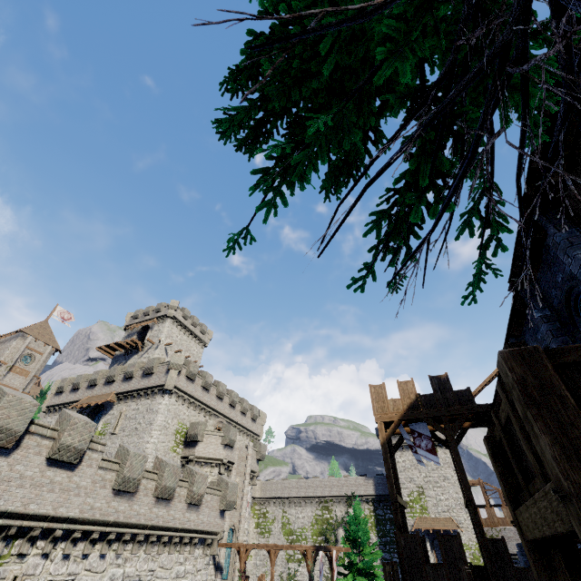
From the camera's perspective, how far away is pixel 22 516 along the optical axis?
11.9 m

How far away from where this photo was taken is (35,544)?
12.4 metres

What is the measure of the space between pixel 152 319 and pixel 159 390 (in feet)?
70.4

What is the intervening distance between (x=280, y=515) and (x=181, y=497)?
40.3m

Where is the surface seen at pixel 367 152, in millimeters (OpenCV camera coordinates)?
(918, -1656, 3475)

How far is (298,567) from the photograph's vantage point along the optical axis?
44.9m

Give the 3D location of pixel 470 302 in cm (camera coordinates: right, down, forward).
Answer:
(193, 13, 311)

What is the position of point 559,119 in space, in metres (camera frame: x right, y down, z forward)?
(1.52, -0.97, 1.65)

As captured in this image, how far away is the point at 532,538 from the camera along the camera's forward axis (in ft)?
11.9

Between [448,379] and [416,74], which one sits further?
[448,379]

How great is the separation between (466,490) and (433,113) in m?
19.5

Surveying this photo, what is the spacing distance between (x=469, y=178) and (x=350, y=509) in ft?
187

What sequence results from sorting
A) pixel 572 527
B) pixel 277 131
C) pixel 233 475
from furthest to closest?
pixel 233 475 → pixel 277 131 → pixel 572 527

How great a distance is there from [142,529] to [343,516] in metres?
40.8

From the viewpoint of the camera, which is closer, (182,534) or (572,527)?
(572,527)

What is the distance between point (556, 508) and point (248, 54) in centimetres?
518

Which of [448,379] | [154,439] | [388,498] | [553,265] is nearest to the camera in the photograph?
[553,265]

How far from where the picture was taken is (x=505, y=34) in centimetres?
152

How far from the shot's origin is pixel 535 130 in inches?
148

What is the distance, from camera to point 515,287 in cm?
222

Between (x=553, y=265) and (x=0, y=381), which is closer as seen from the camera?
(x=553, y=265)

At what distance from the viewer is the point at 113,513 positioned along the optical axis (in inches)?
598

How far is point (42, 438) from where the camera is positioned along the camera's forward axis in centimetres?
1316
